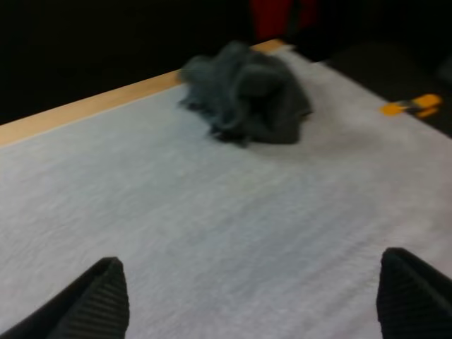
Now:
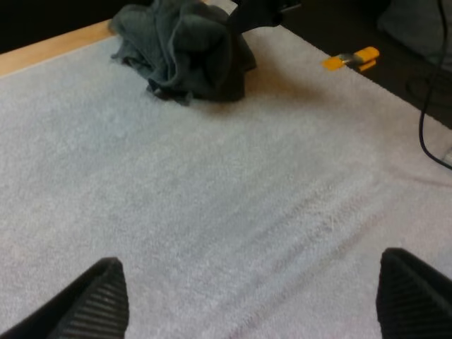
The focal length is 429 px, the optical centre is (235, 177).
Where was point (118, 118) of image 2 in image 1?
[180, 158]
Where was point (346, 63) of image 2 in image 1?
[404, 110]
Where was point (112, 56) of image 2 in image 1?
[178, 103]
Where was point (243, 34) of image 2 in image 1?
[301, 82]
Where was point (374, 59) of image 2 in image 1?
[435, 106]
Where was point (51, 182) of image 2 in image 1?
[117, 216]
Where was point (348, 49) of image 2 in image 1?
[407, 96]
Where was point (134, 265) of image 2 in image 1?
[187, 299]
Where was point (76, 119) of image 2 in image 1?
[143, 159]
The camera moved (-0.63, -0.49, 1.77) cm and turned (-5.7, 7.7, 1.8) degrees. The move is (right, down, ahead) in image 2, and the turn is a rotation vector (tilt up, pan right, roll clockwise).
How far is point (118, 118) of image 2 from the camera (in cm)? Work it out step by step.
In image 1: (180, 158)
Lens distortion: small
With the camera's turn undone = (180, 158) rotated by (5.7, -7.7, -1.8) degrees = (118, 116)
Shift in y = 116 − 118 = -2 px, too small to triangulate
Depth ≈ 60.3 cm
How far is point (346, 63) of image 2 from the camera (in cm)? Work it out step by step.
In image 1: (404, 110)
Lens distortion: small
With the camera's turn undone = (404, 110) rotated by (5.7, -7.7, -1.8) degrees = (340, 65)
Shift in x = 340 − 346 = -6 px, too small to triangulate
Depth ≈ 75.9 cm
